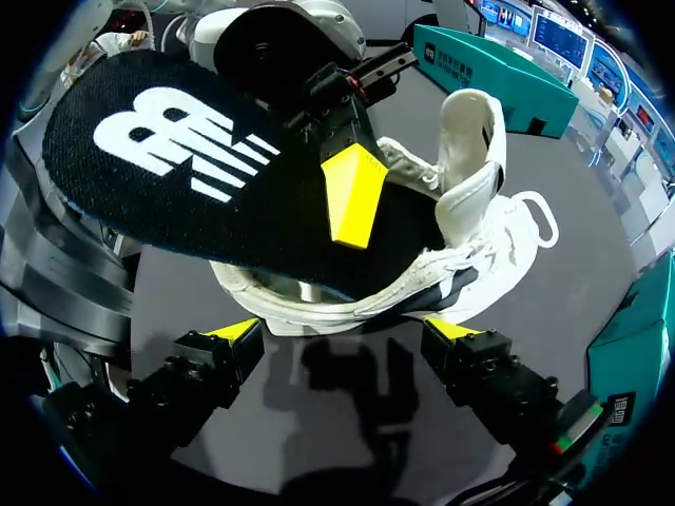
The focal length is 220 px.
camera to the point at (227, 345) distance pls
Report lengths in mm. about 72 mm
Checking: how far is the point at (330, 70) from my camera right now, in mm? about 99 mm
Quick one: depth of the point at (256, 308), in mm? about 122 mm
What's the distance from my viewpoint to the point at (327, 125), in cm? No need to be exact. about 10 cm
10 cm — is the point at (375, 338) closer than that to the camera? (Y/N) N
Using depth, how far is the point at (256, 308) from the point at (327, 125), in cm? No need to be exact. about 11 cm
